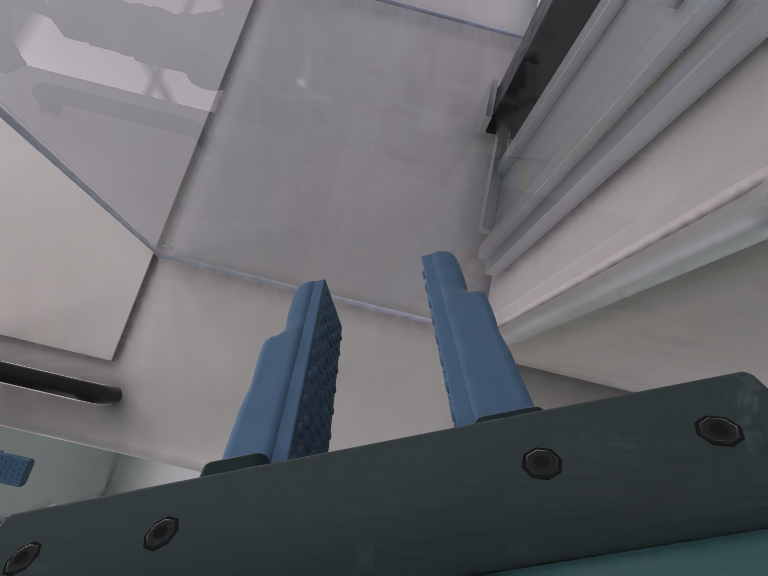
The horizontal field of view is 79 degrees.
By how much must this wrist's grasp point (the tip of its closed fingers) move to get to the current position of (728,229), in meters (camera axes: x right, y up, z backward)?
(0.102, 0.019, 0.018)

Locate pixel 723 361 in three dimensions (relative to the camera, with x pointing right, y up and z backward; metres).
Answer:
(0.225, -0.049, -0.306)

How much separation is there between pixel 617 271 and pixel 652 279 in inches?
0.66

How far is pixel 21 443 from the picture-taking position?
11.307 ft

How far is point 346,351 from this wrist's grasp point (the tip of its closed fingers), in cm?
32.9

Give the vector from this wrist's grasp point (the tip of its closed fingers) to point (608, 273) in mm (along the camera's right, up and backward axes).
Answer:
(96, 8, -42)

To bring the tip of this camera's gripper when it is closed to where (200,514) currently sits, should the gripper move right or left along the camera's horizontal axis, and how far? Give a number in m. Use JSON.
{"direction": "left", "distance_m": 0.024}

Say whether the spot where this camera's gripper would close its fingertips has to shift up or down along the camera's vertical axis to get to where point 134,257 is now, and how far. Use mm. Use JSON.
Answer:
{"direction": "up", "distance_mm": 33}

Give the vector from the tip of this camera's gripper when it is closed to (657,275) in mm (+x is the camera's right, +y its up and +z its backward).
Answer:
(101, 6, -16)

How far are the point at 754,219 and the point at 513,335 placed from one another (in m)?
0.184

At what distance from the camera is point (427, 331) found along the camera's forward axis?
1.598 feet

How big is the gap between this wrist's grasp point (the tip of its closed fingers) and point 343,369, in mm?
329

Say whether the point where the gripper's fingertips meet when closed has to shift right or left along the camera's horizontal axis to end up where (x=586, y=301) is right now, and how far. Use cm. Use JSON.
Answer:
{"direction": "right", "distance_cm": 9.5}

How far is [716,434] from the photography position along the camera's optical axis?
5.4 centimetres

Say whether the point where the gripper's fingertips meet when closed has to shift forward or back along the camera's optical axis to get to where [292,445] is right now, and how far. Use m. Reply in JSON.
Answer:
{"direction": "back", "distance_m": 0.064}

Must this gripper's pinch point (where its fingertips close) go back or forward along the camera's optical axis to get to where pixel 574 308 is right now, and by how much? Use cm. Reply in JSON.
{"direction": "forward", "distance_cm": 7.2}

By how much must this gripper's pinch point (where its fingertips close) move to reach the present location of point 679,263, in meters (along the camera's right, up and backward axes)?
(0.102, 0.010, -0.004)

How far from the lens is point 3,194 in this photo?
1.568 feet

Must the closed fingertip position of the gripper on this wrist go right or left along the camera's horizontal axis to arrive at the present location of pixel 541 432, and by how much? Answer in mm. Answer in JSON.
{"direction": "right", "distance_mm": 22}
